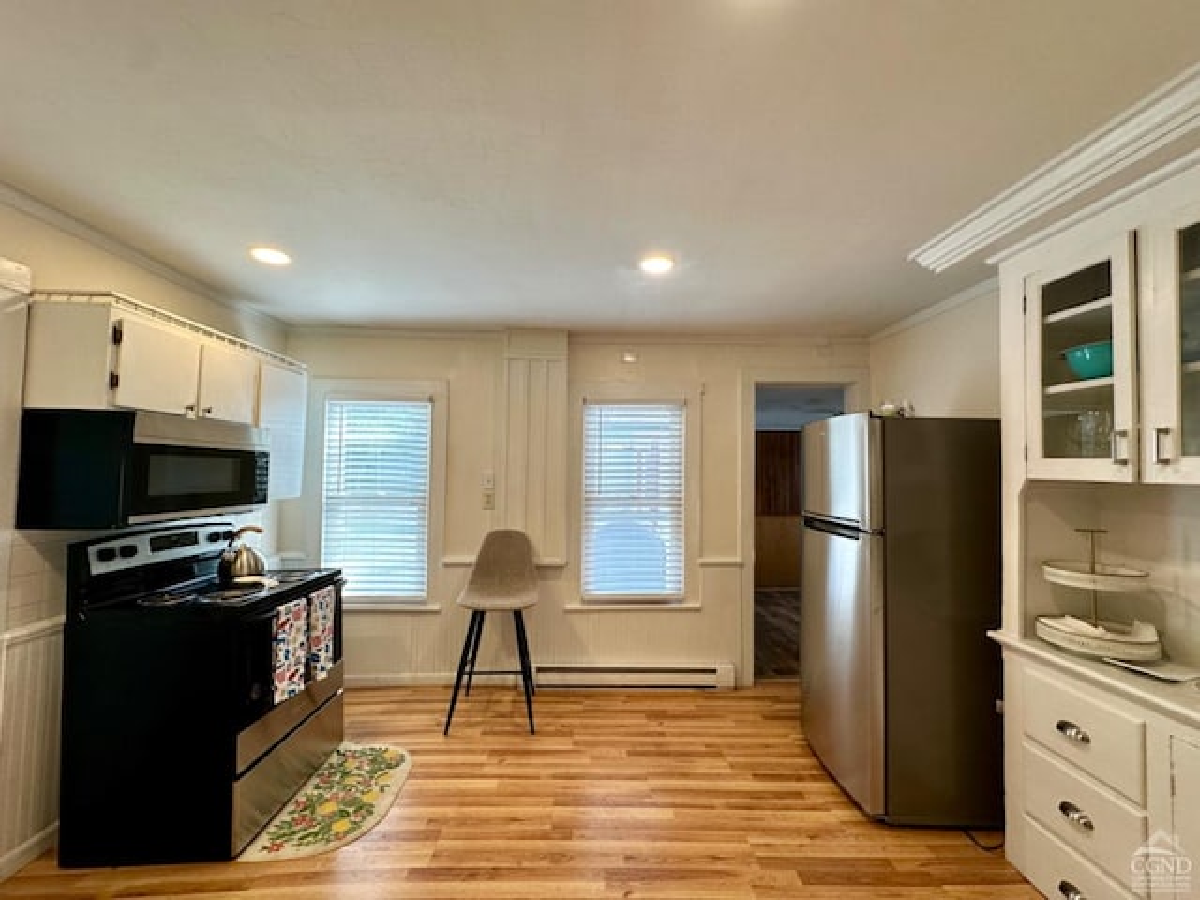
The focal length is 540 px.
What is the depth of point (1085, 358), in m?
1.73
